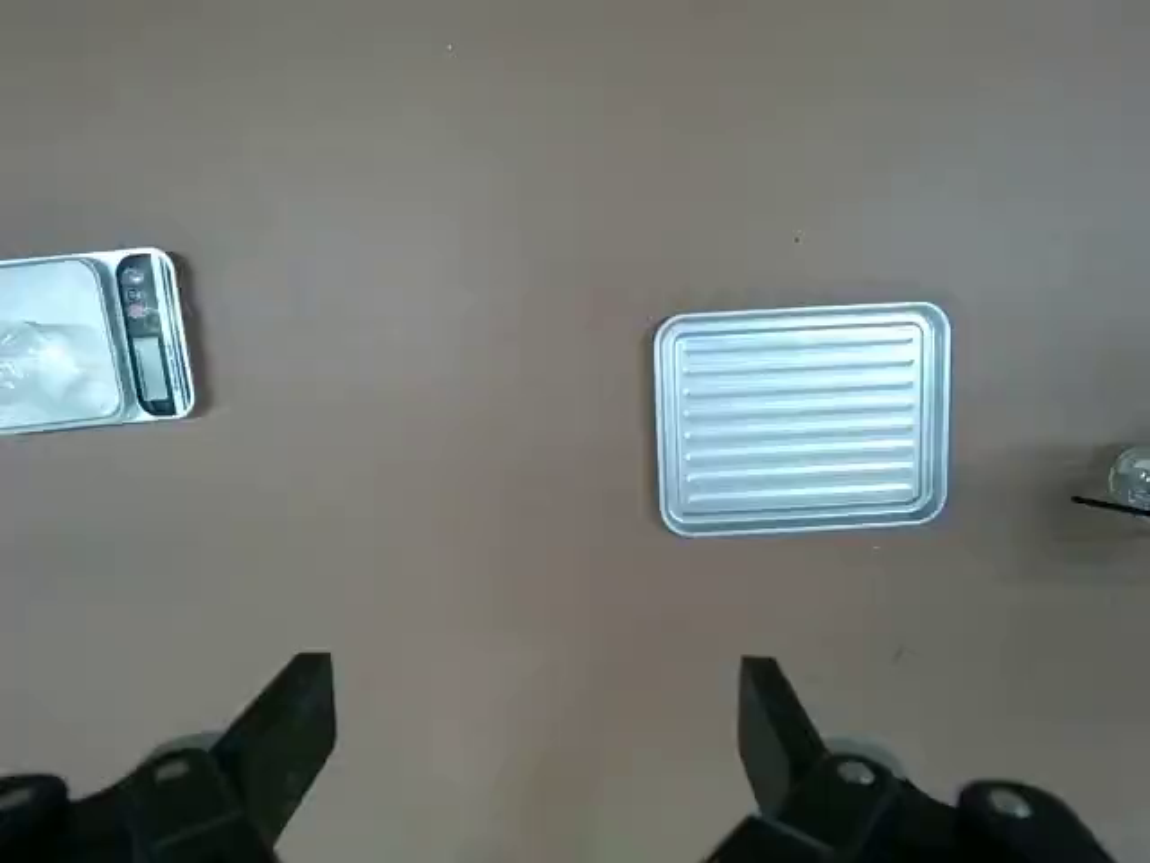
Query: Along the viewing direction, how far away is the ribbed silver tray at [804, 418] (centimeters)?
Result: 62.3
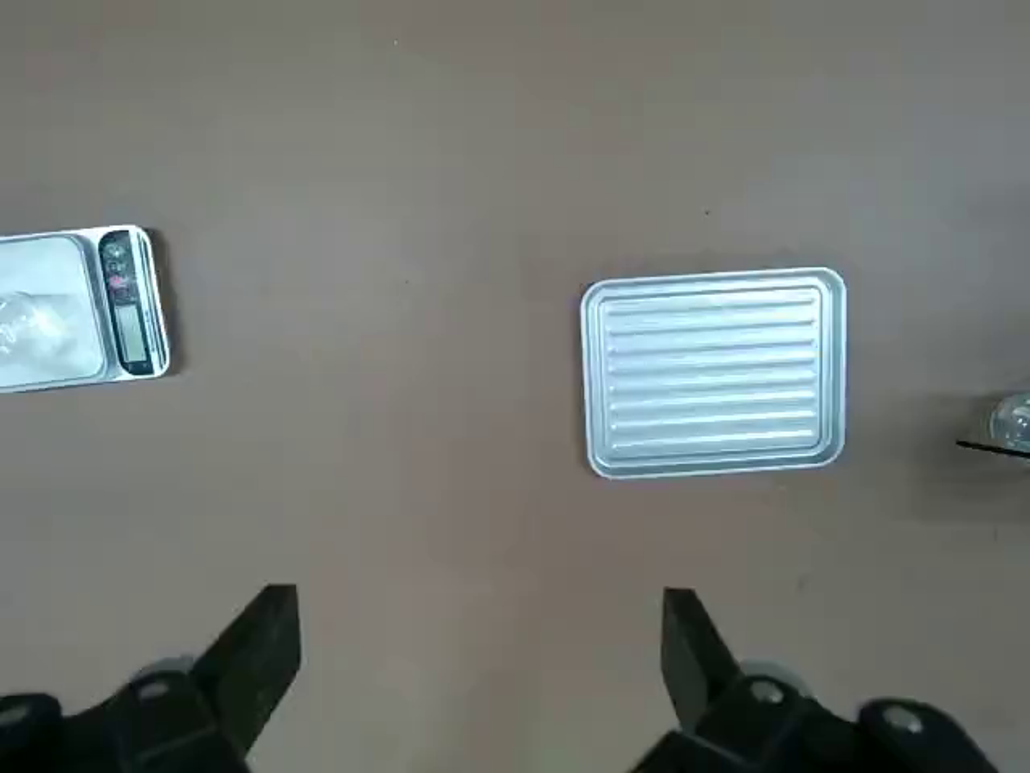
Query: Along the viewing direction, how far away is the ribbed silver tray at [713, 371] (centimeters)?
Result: 62.2
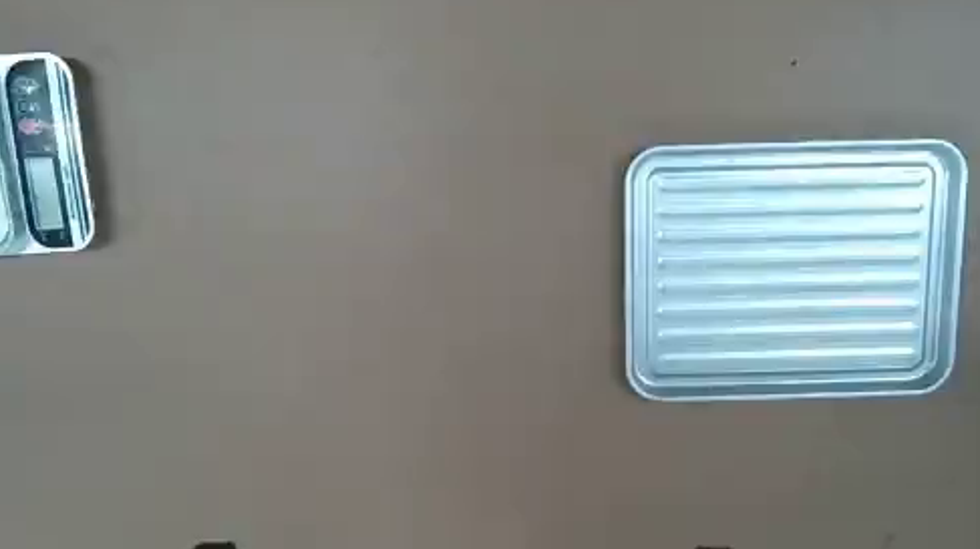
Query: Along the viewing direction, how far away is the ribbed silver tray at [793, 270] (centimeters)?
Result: 60.7
